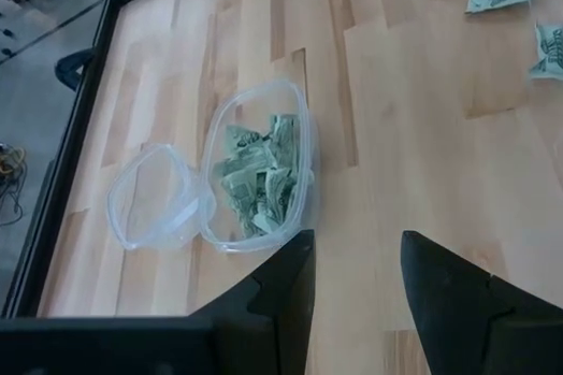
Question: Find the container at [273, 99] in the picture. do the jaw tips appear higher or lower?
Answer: Lower.

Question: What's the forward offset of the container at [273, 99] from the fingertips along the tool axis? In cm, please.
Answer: About 27.1 cm.

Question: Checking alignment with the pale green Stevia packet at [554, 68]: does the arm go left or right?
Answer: Right.

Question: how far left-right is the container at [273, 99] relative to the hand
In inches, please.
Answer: Left 2.6 in.

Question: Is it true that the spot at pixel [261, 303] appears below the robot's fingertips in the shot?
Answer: Yes.

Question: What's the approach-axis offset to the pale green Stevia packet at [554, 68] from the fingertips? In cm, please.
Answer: About 15.4 cm.

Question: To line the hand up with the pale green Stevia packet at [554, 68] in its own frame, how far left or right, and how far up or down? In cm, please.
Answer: Right 14.6 cm, then up 5.0 cm.

